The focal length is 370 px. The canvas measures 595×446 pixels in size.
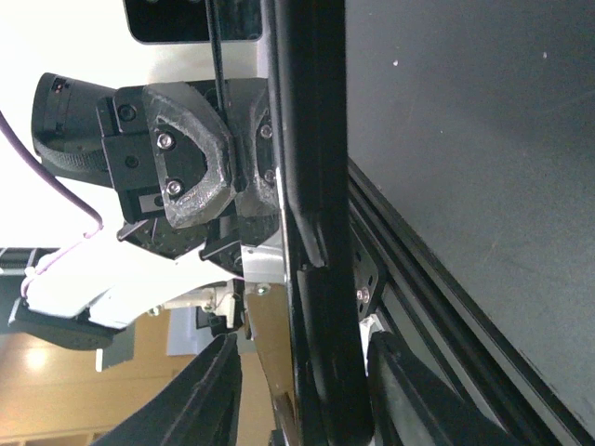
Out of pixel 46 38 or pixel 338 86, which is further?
pixel 46 38

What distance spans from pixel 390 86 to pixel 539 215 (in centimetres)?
19.8

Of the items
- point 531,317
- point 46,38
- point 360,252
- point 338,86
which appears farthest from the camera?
point 46,38

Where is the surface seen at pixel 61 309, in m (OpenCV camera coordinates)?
(-0.253, 0.093, 0.392)

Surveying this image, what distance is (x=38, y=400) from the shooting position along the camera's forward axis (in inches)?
117.50

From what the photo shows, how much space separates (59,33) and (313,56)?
2.005 feet

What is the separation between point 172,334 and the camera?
350.2cm

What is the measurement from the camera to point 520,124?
0.20 metres

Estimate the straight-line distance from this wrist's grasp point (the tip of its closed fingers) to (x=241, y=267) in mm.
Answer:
276

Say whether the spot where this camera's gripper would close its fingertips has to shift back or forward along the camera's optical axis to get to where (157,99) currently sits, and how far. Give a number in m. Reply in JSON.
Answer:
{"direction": "forward", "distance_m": 0.052}

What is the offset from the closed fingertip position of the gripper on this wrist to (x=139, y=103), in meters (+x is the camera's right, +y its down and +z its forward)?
(-0.074, -0.089, 0.072)

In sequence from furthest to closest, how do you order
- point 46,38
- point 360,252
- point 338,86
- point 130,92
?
point 46,38 > point 360,252 > point 130,92 > point 338,86

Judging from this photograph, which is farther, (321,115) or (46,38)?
(46,38)

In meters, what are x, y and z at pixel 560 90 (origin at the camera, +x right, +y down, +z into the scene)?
(0.129, -0.065, 0.174)

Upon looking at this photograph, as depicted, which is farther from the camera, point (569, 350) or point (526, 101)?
point (526, 101)

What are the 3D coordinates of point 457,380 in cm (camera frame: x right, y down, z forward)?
(10.9, 10.3, 23.9)

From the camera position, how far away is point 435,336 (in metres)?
0.26

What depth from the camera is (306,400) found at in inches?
3.28

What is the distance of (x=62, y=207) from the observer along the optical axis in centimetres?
65.4

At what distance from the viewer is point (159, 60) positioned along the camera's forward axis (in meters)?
0.56

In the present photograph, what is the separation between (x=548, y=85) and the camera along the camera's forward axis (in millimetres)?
180

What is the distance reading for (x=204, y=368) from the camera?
71 millimetres

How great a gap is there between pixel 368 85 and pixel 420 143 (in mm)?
124

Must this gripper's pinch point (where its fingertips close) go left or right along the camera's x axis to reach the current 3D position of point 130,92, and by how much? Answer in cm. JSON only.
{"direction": "left", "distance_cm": 7.8}

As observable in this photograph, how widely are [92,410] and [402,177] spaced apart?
3682 mm

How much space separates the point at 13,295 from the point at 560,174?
0.91 metres

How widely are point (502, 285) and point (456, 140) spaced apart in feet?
0.33
